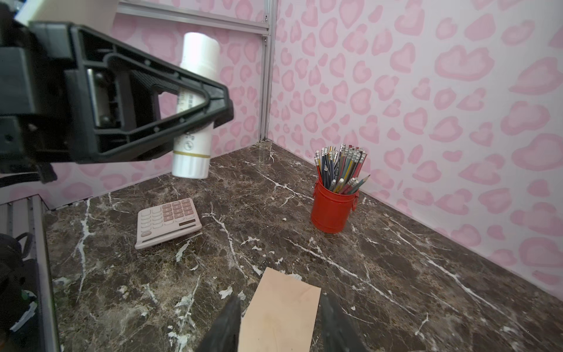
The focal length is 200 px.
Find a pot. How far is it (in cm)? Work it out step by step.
Pixel: (332, 210)
Endpoints: (314, 200), (349, 215)
Span in pixels = √((349 − 314)² + (215 − 200)²) = 38 px
True span ≈ 8.7 cm
Depth = focal length × true span / span in pixels = 200 × 8.7 / 38 = 45.8 cm
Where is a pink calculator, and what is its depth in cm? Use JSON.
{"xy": [167, 221], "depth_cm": 43.8}
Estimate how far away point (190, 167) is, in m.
0.133
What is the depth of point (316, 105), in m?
0.717
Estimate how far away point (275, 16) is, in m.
0.719
